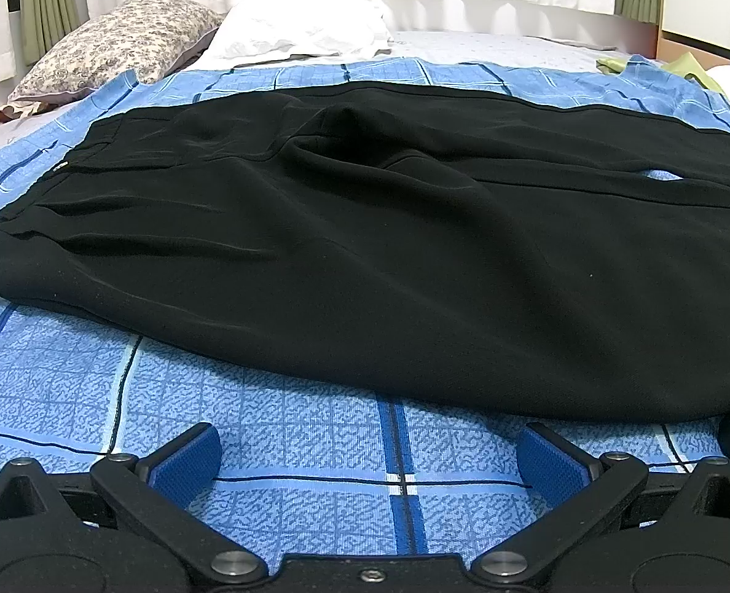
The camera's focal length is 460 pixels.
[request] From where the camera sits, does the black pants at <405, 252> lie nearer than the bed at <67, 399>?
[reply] No.
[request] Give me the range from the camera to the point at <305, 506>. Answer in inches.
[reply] 5.1
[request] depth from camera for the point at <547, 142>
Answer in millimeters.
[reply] 368
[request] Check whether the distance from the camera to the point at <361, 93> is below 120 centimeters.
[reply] Yes.
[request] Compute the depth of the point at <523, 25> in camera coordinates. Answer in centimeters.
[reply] 146.6
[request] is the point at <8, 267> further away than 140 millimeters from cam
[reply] Yes.
